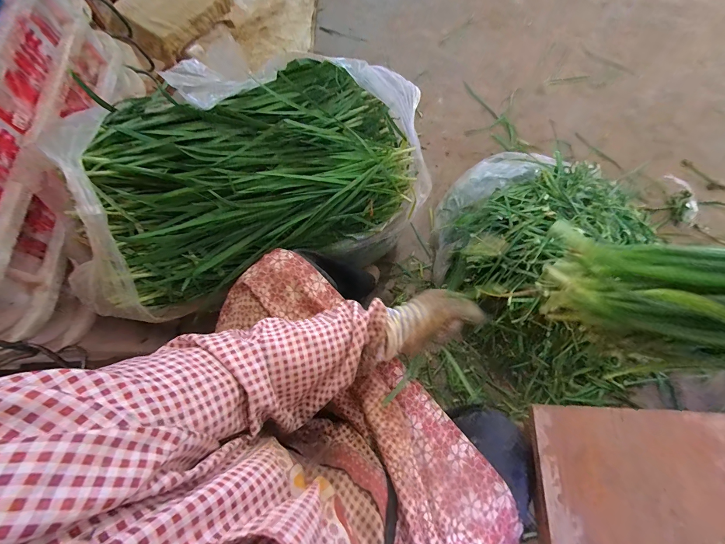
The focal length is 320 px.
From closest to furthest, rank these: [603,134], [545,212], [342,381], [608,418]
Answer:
[342,381]
[608,418]
[545,212]
[603,134]

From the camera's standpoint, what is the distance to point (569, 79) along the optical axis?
3.626ft

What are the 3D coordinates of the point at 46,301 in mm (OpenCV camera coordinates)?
(-459, 43, 460)

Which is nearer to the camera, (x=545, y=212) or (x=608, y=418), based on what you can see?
(x=608, y=418)

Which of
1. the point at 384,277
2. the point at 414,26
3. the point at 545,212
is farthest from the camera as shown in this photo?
the point at 414,26

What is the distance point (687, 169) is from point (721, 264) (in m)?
1.127

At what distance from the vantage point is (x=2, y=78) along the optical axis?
420 millimetres

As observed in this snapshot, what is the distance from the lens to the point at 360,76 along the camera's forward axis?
19.66 inches

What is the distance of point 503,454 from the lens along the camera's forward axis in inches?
16.62

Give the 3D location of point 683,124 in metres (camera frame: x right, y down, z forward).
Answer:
(1.068, -0.489, 1.055)

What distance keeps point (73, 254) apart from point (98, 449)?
0.424 meters

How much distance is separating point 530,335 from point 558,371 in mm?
126

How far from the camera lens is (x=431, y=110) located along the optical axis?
112.7 cm

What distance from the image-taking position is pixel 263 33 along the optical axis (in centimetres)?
125.7

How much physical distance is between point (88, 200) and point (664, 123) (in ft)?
5.216

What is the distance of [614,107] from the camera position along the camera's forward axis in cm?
105.1

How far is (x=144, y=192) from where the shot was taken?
1.411ft

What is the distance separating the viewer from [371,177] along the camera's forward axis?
53.2cm

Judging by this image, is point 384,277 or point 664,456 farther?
point 384,277

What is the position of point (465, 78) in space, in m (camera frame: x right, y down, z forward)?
(0.363, -0.682, 1.118)

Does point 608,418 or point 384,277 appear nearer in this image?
point 608,418

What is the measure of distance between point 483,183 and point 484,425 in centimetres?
58.4

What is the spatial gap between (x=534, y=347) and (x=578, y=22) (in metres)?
1.165
